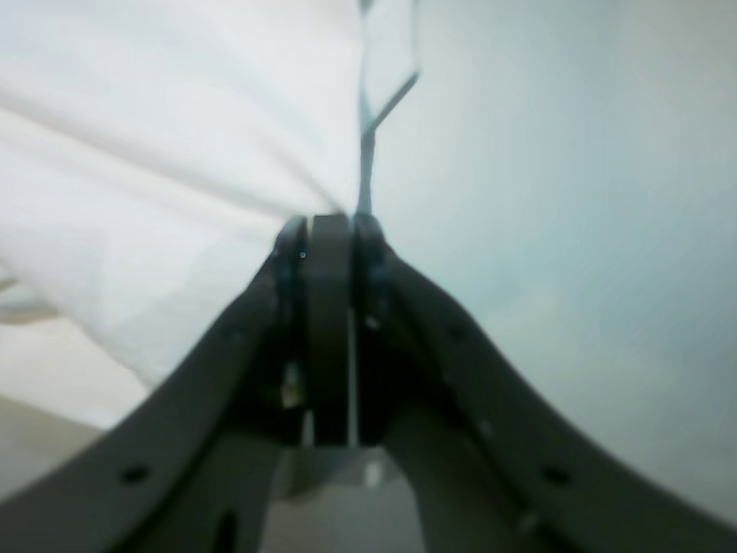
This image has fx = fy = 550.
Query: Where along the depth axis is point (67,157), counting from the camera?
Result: About 6.0 inches.
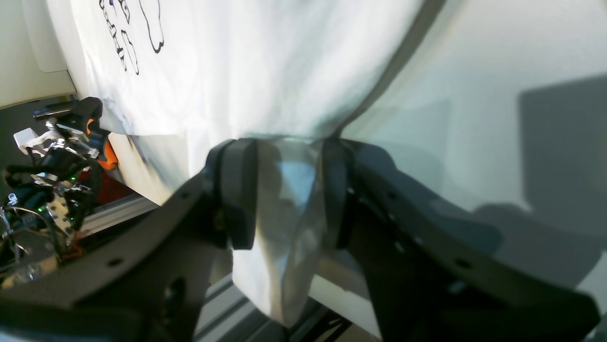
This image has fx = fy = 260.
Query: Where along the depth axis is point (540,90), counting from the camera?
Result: About 2.6 inches.
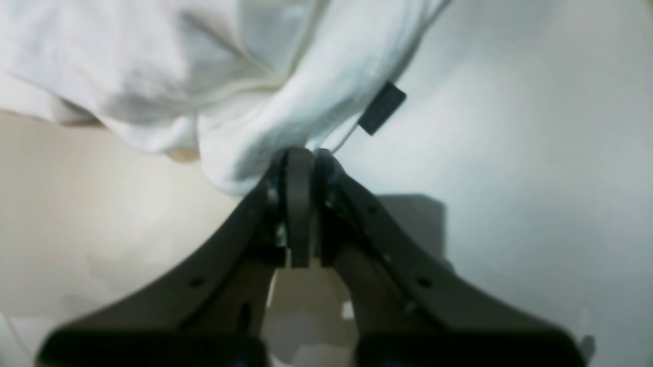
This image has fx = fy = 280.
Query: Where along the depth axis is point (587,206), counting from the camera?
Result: About 4.4 inches.
